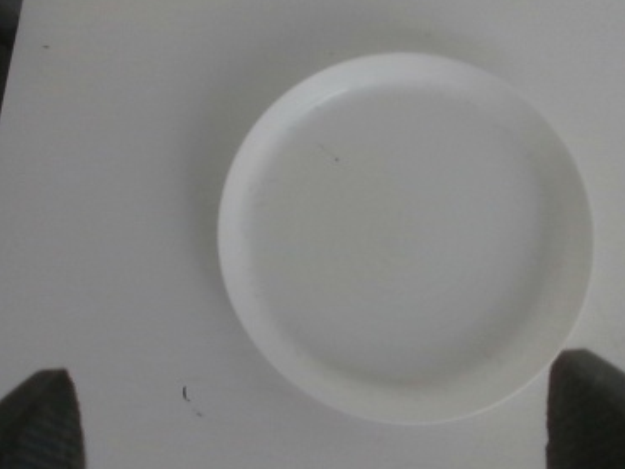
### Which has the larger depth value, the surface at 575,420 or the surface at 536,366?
surface at 536,366

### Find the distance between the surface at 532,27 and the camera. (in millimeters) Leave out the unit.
421

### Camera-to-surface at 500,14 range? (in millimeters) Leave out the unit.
423

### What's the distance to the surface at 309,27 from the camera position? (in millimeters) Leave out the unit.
426

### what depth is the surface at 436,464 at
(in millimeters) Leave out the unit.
389

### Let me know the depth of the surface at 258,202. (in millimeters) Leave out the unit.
407

